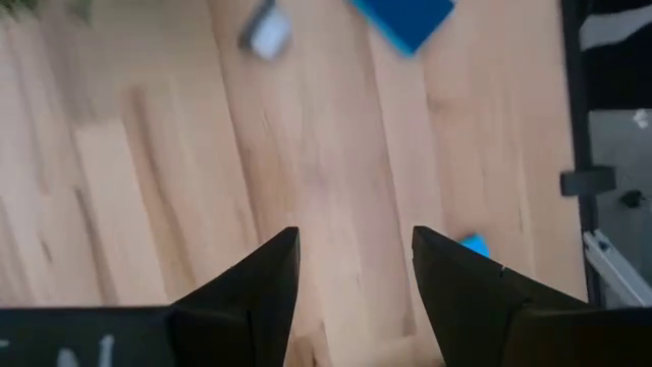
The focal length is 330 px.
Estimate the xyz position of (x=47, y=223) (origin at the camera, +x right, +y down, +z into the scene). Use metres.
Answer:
(-0.248, 0.033, 0.288)

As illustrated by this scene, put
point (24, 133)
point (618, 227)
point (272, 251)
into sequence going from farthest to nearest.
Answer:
point (618, 227) → point (24, 133) → point (272, 251)

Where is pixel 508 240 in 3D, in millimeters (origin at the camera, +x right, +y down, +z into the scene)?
(187, 56, 341)

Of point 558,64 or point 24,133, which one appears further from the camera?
point 558,64

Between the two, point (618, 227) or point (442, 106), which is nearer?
point (442, 106)

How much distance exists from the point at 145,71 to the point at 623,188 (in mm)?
489

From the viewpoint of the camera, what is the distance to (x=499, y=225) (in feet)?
1.109

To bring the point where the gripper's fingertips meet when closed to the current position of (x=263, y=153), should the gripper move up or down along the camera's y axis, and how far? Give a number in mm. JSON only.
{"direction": "up", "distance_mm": 49}

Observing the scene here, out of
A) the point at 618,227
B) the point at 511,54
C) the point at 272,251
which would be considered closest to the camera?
the point at 272,251

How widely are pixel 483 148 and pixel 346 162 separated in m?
0.139

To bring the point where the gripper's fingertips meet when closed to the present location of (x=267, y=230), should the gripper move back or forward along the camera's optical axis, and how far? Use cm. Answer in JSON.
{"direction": "forward", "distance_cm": 20.1}

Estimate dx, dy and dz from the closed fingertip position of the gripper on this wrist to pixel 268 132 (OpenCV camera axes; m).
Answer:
(-0.065, -0.069, 0.192)

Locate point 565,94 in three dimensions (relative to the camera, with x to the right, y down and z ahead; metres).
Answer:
(0.241, -0.094, 0.332)

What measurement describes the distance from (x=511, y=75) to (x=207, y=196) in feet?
1.036

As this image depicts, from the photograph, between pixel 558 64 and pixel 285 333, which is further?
pixel 558 64

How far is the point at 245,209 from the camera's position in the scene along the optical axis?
306mm

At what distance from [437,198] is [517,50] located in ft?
0.541

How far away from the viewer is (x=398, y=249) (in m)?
0.328

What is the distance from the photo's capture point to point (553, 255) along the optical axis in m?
0.349

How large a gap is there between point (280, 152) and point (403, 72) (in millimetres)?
138

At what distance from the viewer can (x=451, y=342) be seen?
0.265ft

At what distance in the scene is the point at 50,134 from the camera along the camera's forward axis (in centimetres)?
28.1

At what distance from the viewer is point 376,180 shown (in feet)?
1.043

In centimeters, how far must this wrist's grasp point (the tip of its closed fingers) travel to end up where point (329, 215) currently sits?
20.7

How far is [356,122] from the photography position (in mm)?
310

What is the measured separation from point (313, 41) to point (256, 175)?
0.436ft

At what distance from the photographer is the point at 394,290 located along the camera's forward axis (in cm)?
33.1
